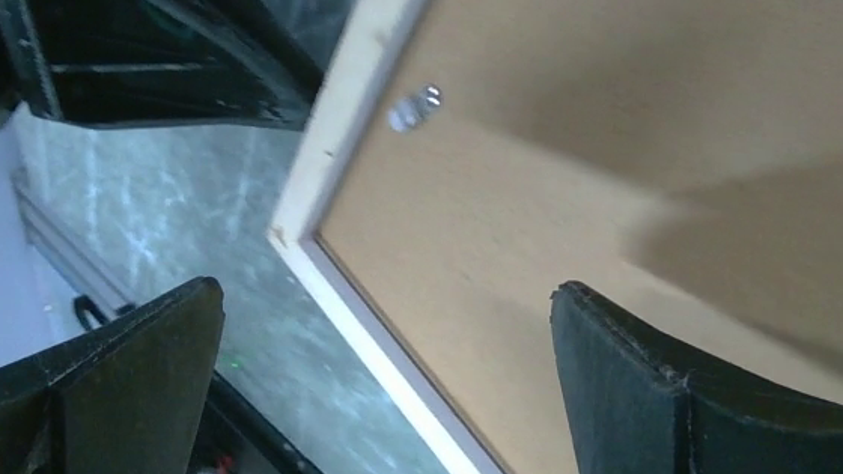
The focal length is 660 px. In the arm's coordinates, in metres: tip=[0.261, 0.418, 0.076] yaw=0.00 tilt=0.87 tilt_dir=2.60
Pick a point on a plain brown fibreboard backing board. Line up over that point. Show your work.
Plain brown fibreboard backing board: pixel (726, 48)
Going straight down, the gripper lands at: (521, 221)
Error right in the picture ≈ 0.044 m
Error up in the picture ≈ 0.053 m
Picture right, in the arm's axes = (cos(yaw), sin(yaw)) = (cos(0.00), sin(0.00)) = (1.000, 0.000)
Picture up, in the arm's axes = (-sin(yaw), cos(yaw)) = (0.000, 1.000)
Move = error right × picture right + error up × picture up = 0.044 × (1.000, 0.000) + 0.053 × (0.000, 1.000) = (0.044, 0.053) m
New position = tip + move = (0.261, 0.418) + (0.044, 0.053) = (0.305, 0.471) m
Length of the move = √(0.044² + 0.053²) = 0.069 m
Lined up to begin with (within 0.02 m)? 0.069 ≥ 0.02, so no
